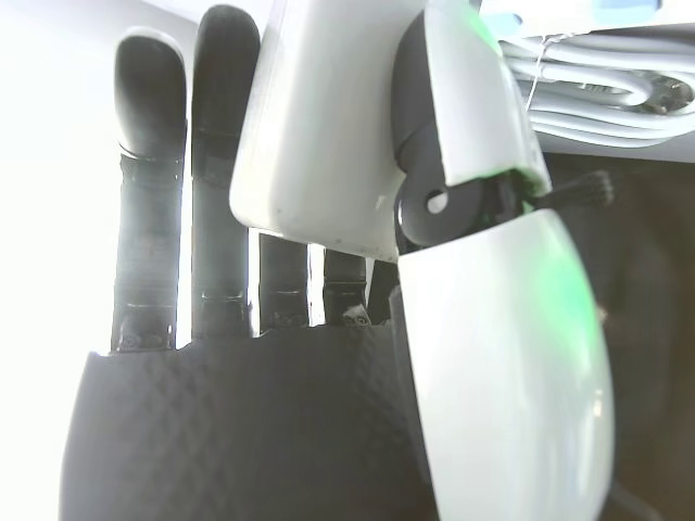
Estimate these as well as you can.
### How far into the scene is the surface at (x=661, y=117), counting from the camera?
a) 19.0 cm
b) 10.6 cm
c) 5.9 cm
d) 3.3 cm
a) 19.0 cm

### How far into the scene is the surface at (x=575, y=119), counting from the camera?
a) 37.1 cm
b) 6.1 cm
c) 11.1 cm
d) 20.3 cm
d) 20.3 cm

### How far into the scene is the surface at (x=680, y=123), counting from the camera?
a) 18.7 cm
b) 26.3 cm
a) 18.7 cm

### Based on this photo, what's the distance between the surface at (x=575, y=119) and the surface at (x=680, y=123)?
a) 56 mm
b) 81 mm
a) 56 mm

